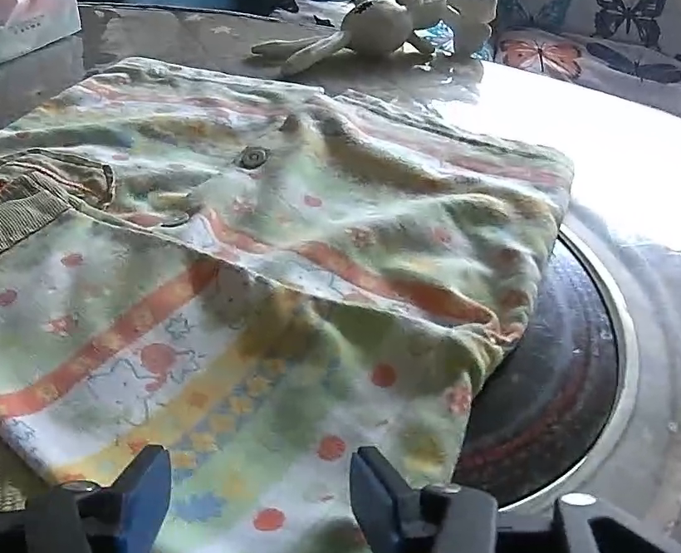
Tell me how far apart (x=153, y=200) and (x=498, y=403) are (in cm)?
19.0

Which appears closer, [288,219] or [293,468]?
[293,468]

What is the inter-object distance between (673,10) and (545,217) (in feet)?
4.985

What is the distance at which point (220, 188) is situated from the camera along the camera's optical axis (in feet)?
0.988

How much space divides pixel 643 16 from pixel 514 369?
1.571 m

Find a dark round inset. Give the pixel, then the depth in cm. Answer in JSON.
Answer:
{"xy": [559, 392], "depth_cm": 22.6}

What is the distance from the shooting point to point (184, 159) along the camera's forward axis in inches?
12.99

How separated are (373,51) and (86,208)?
12.17 inches

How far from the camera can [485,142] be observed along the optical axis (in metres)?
0.366

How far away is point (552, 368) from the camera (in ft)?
0.774

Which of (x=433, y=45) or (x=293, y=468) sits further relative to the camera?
(x=433, y=45)

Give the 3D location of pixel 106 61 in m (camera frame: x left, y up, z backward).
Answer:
(0.186, 0.180, -0.458)

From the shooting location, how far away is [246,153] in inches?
12.99

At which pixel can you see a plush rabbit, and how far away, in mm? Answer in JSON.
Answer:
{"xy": [376, 31], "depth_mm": 477}

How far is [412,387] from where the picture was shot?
207mm

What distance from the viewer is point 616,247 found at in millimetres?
307

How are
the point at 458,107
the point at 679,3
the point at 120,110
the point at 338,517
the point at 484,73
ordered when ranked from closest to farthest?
the point at 338,517 → the point at 120,110 → the point at 458,107 → the point at 484,73 → the point at 679,3

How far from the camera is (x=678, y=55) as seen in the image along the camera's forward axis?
4.649ft

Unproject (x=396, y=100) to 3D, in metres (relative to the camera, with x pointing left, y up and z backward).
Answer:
(-0.041, 0.124, -0.424)

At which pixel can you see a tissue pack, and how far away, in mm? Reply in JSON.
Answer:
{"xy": [7, 18], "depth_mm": 445}
